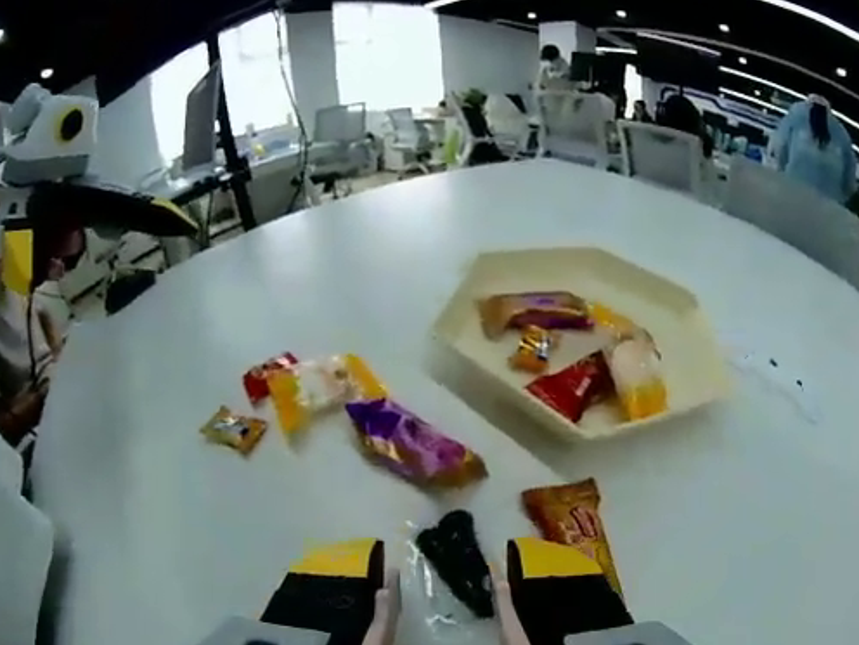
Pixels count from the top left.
Give an estimate of the overall length of the purple wrapper at (397, 436). Give it in inches. Answer: 2.7 inches.
